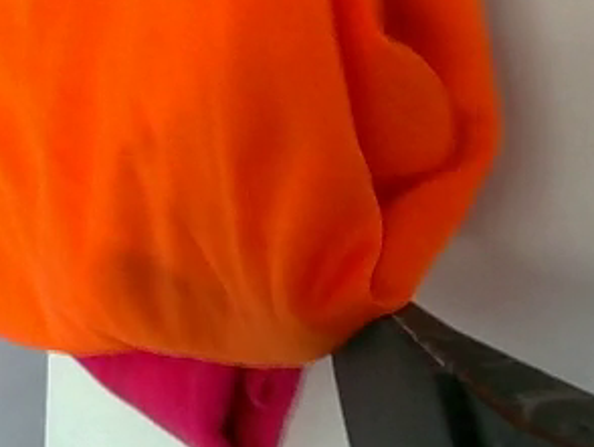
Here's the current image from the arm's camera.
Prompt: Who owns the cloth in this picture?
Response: I can't tell from the photo who owns it.

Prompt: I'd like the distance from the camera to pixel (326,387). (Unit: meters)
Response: 0.220m

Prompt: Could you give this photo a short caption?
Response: Orange cloth draped above magenta fabric

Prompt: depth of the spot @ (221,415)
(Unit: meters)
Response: 0.218m

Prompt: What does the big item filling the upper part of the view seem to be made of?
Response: Soft fabric

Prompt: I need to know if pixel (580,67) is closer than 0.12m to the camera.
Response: no

